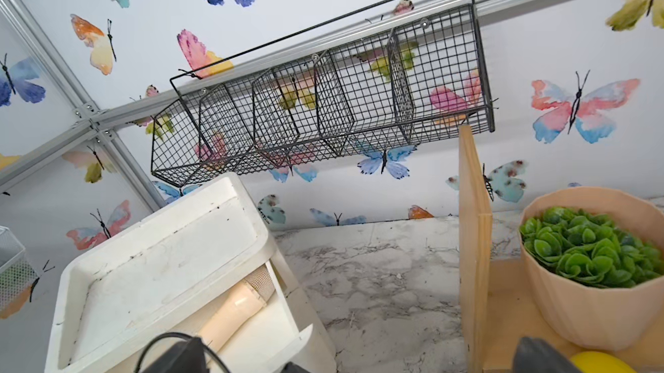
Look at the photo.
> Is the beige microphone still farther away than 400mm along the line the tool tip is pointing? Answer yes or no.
no
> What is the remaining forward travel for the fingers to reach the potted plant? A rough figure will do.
approx. 191mm
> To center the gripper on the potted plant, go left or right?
right
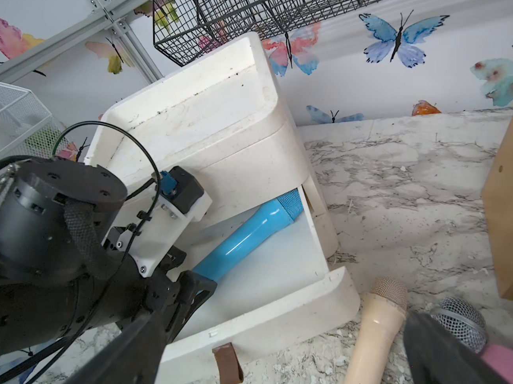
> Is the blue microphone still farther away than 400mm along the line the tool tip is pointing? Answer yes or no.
no
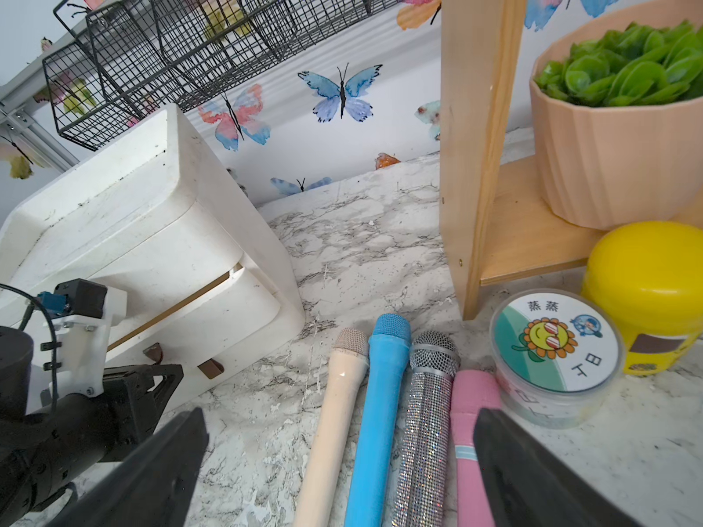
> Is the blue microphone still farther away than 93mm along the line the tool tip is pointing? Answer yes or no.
yes
